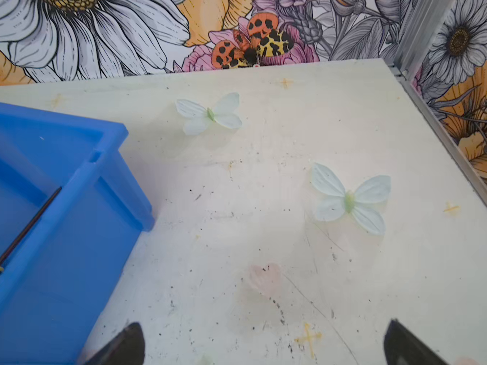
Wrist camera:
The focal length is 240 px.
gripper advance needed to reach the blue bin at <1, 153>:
16.9 cm
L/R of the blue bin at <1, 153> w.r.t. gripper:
left
